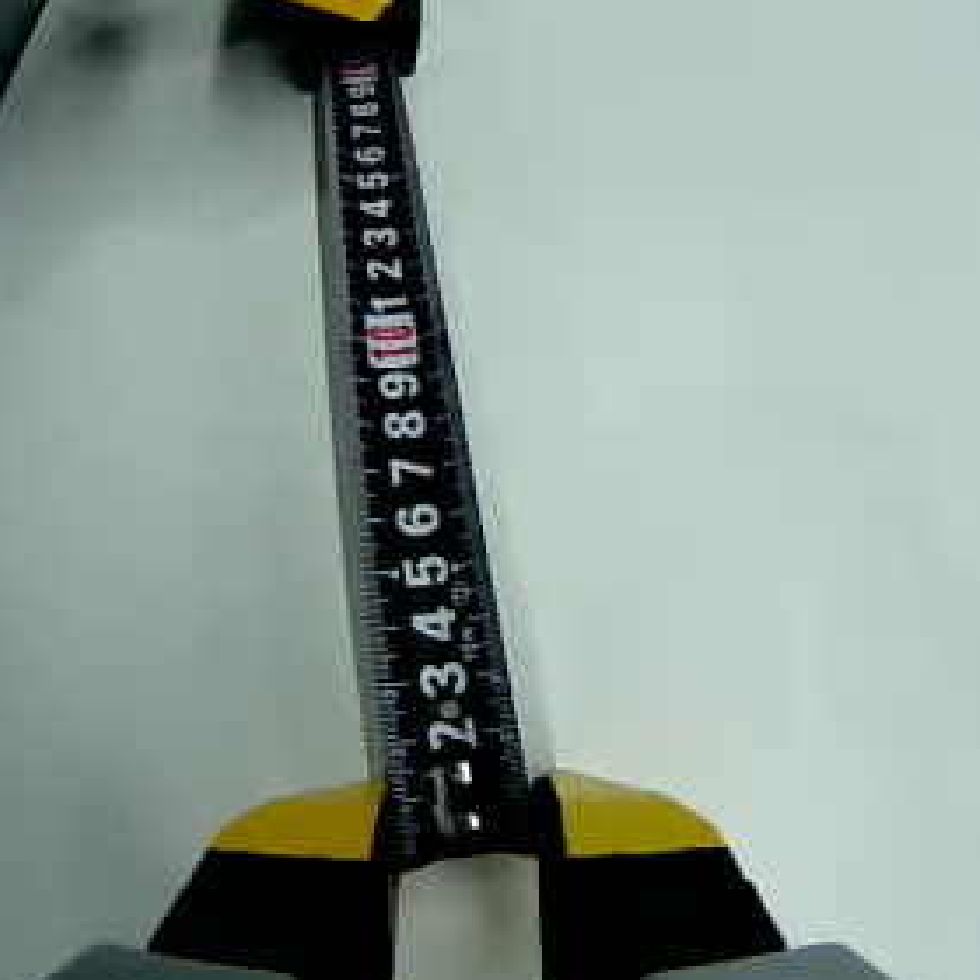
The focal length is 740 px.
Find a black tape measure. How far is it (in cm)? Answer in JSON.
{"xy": [428, 621], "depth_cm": 12.8}
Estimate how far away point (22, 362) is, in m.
0.17
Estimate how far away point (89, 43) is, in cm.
23.9
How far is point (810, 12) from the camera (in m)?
0.23
